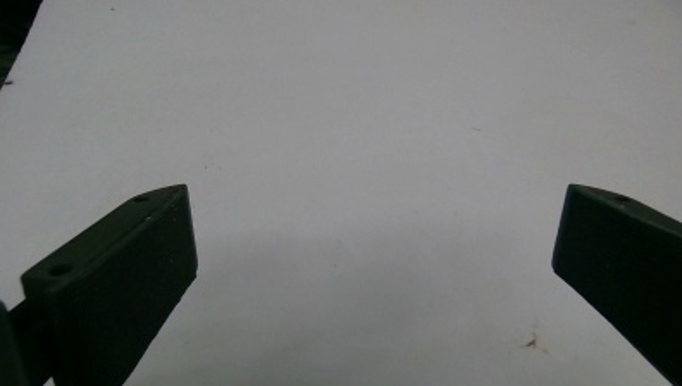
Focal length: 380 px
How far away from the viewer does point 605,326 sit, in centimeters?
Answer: Roughly 13.7 centimeters from the viewpoint.
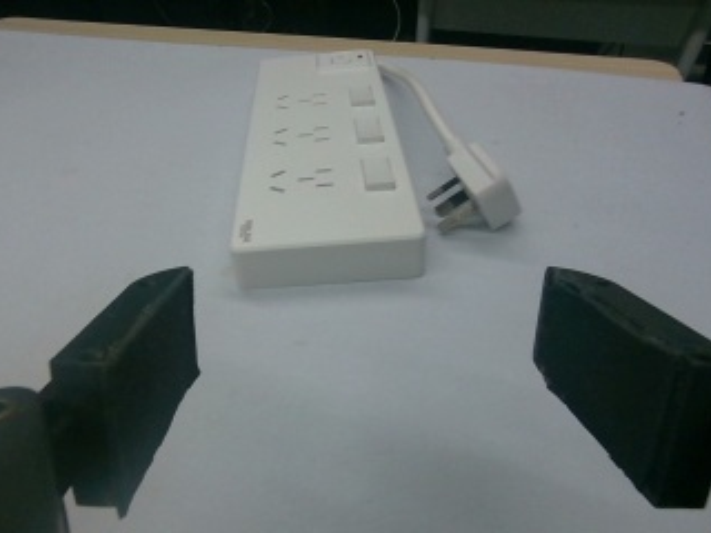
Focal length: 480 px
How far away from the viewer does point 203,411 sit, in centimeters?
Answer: Roughly 17.6 centimeters from the viewpoint.
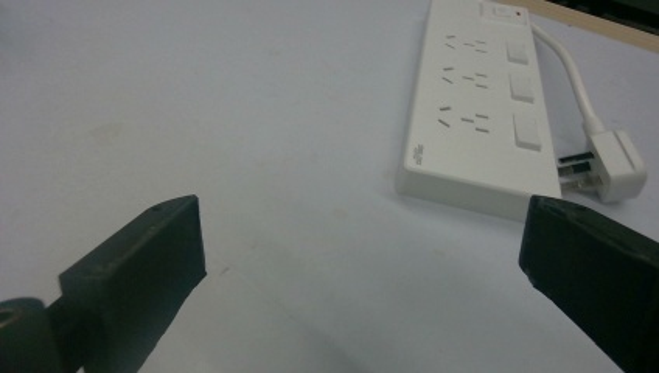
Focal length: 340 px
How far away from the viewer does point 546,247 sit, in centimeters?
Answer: Roughly 8.3 centimeters from the viewpoint.
